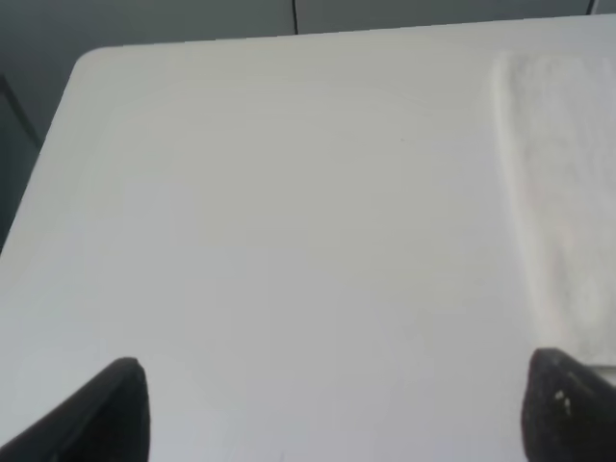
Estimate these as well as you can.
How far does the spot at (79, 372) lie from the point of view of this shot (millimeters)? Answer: It's about 419 millimeters away.
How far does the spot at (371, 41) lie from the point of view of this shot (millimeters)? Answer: It's about 649 millimeters away.
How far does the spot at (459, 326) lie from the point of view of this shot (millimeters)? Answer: It's about 421 millimeters away.
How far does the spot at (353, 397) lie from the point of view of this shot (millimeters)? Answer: It's about 392 millimeters away.
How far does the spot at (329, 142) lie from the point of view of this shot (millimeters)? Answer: It's about 552 millimeters away.
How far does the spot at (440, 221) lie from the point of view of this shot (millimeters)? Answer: It's about 484 millimeters away.
